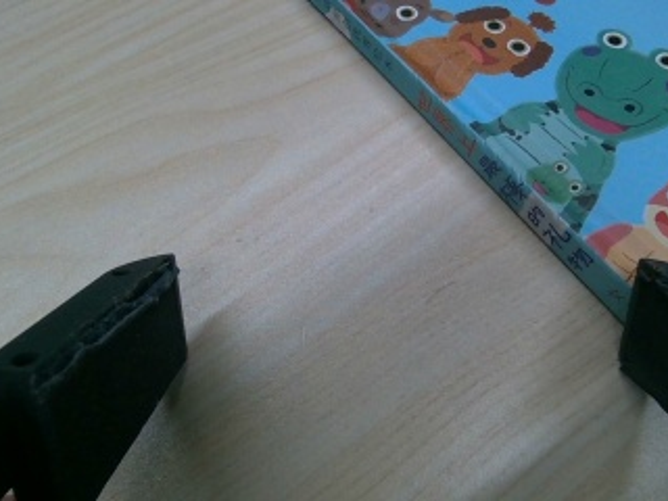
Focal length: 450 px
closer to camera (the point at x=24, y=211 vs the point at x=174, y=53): the point at x=24, y=211
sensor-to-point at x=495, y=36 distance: 128 millimeters
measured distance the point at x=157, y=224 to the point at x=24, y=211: 36 millimeters
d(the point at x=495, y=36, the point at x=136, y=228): 112 millimeters
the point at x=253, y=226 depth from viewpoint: 116 millimeters
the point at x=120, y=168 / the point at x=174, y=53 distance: 43 millimeters
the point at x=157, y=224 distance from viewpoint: 118 millimeters
